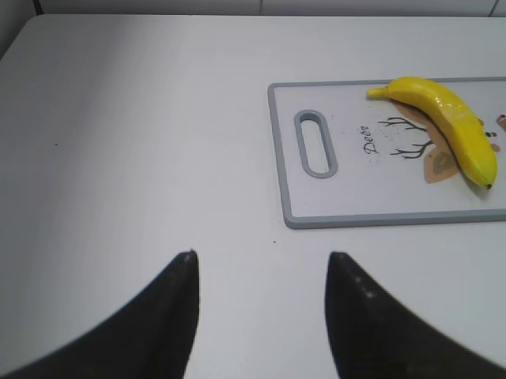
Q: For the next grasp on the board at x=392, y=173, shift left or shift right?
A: Right, no doubt.
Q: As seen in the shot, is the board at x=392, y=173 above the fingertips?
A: Yes.
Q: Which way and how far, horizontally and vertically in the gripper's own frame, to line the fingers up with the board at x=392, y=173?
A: It's 0.148 m to the right and 0.073 m down in the gripper's frame.
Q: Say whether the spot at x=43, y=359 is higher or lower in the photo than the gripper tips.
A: The spot at x=43, y=359 is lower in the photo.
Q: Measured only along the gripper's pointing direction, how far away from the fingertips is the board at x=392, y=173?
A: Estimated 0.305 m.
